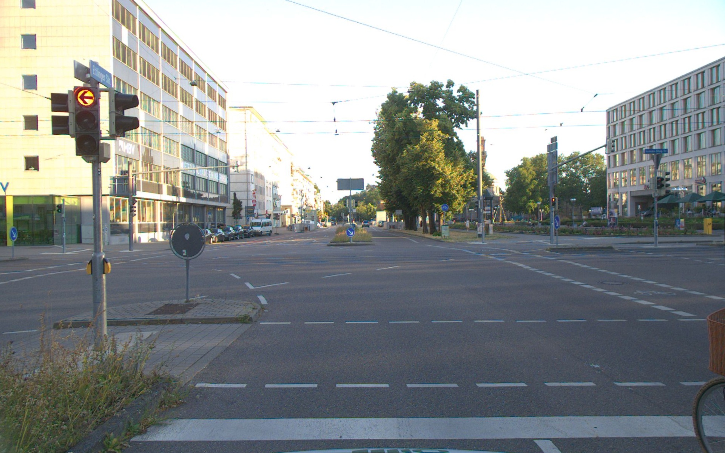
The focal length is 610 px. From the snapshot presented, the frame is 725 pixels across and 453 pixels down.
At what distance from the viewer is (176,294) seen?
14076 mm

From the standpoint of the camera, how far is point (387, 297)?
13042 mm

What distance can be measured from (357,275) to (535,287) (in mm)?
5461

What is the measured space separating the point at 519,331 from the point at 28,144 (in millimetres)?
53990

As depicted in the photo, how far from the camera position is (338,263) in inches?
902

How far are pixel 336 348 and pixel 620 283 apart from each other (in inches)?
394

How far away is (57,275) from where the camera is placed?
2051 cm

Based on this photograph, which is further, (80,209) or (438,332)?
(80,209)

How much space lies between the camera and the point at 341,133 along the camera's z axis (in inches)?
1048

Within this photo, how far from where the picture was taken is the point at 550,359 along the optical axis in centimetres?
713

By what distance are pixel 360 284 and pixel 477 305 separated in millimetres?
4412

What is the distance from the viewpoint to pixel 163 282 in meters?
16.8

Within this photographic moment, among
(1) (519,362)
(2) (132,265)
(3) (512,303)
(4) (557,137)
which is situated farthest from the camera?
(4) (557,137)

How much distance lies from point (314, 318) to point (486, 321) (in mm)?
2864

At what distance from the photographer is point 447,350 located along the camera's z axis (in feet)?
25.3

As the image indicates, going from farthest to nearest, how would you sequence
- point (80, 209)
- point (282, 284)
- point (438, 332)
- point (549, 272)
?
point (80, 209) → point (549, 272) → point (282, 284) → point (438, 332)

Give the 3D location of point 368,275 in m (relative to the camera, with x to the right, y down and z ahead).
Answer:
(0.00, 1.47, 17.74)

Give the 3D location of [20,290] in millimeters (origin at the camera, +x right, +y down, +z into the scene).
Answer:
(-9103, 1693, 15970)

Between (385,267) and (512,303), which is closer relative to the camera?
(512,303)

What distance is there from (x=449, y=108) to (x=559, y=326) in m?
58.3

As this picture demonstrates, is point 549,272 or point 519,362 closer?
point 519,362

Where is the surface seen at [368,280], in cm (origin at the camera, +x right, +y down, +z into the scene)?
(0, 148, 1636)

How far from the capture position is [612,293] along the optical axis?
44.1 feet
